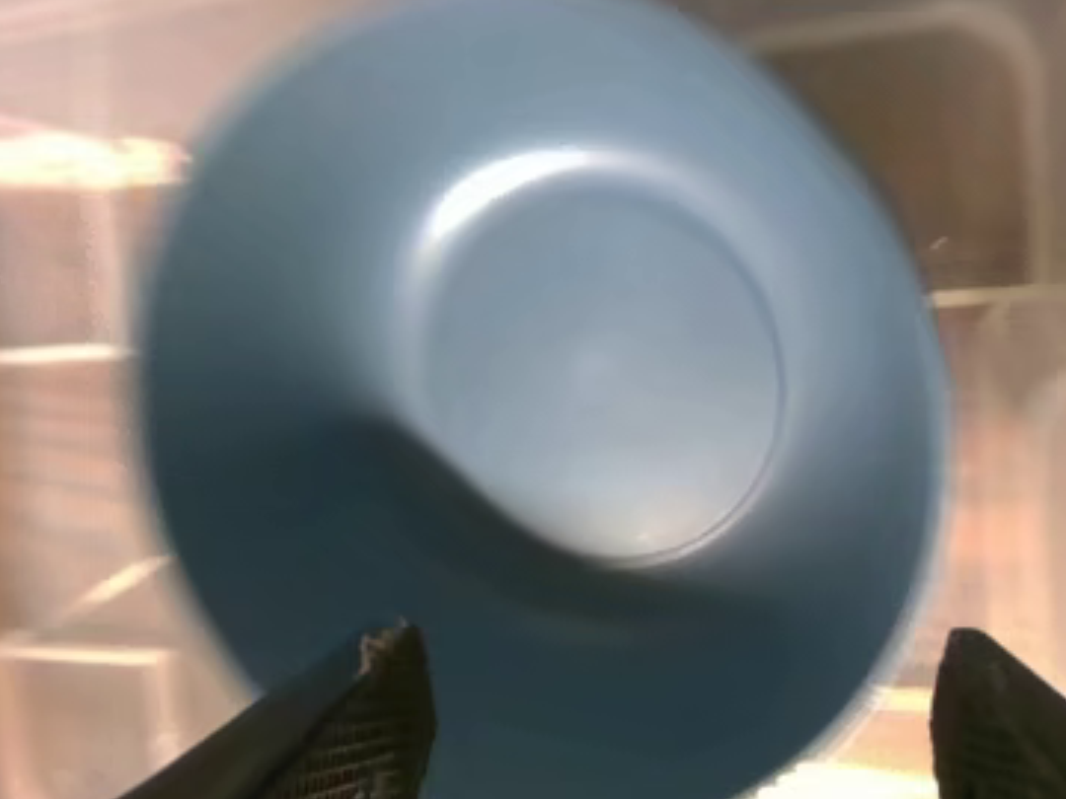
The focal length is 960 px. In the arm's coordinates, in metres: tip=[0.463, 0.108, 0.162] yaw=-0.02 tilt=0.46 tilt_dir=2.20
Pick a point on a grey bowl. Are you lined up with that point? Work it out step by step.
Grey bowl: at (543, 386)
Where the gripper would land: (840, 461)
Gap right in the image ≈ -0.087 m
Gap up in the image ≈ 0.013 m
Image right, in the arm's axes = (cos(yaw), sin(yaw)) = (cos(-0.02), sin(-0.02)) = (1.000, -0.020)
Image up, in the arm's axes = (-sin(yaw), cos(yaw)) = (0.020, 1.000)
Move = gap right × image right + gap up × image up = -0.087 × (1.000, -0.020) + 0.013 × (0.020, 1.000) = (-0.087, 0.015) m
Target = tip + move = (0.463, 0.108) + (-0.087, 0.015) = (0.376, 0.123) m
Length of the move = √((-0.087)² + 0.015²) = 0.088 m
Lined up (within 0.02 m)? 0.088 ≥ 0.02, so no
